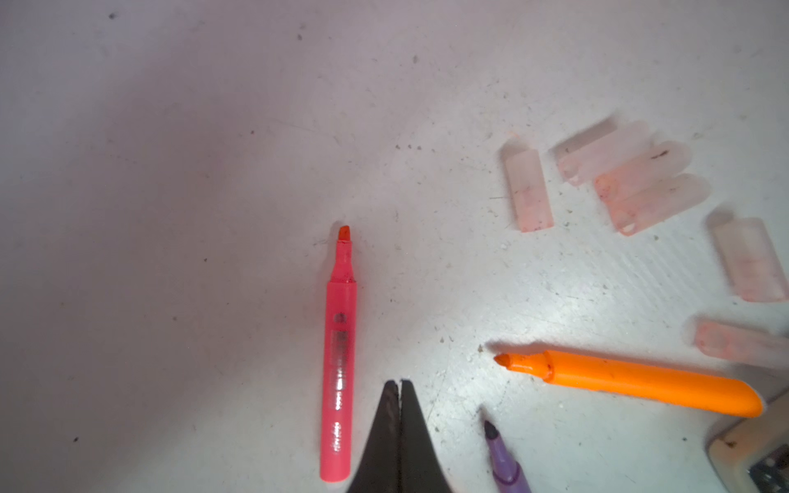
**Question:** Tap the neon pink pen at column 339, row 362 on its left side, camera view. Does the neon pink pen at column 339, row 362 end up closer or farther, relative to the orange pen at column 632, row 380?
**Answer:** Closer

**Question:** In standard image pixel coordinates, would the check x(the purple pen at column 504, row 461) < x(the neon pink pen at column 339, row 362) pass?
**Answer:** No

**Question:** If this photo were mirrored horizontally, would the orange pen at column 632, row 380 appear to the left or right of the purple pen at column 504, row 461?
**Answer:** Left

